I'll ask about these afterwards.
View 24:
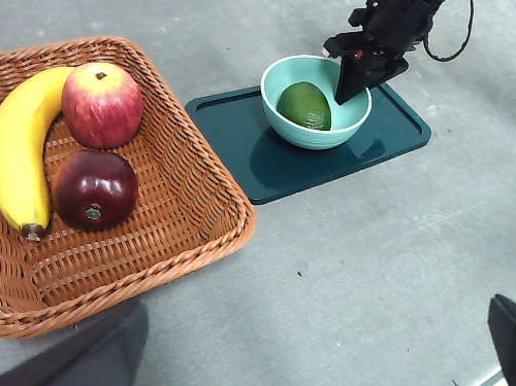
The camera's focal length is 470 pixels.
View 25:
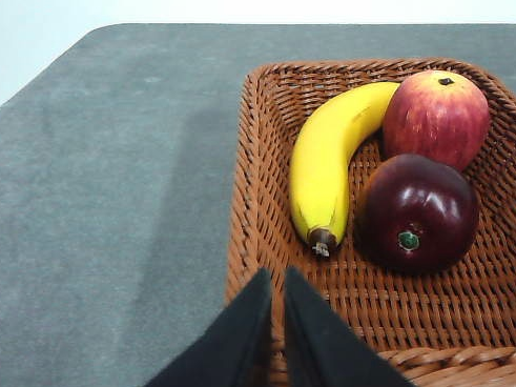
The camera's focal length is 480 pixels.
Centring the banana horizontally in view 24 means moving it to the right.
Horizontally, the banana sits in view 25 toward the right.
